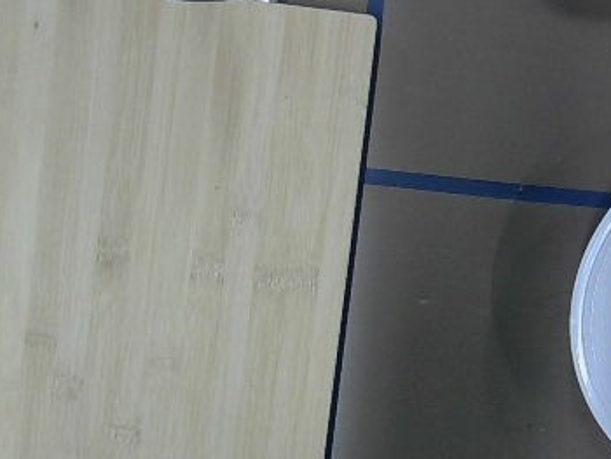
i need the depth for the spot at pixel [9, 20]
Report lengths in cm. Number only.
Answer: 49.4
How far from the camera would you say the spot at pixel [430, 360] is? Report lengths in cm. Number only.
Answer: 50.4
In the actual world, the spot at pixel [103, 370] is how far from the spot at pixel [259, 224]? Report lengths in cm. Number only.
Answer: 13.3
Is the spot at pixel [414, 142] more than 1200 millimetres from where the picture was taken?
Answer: No.
